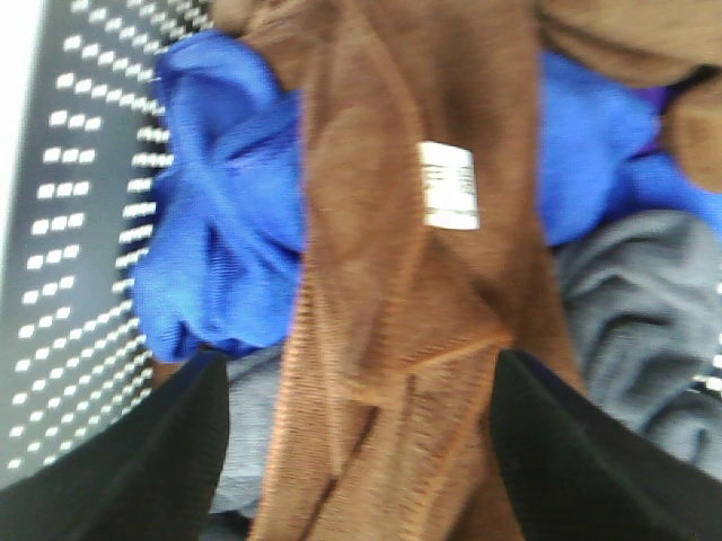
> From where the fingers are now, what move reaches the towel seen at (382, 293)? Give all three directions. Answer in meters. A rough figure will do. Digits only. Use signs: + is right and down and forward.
(0.01, -0.01, 0.03)
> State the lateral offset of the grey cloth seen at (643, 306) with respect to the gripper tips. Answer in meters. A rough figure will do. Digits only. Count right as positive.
0.12
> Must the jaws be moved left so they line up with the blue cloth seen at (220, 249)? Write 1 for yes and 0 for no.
1
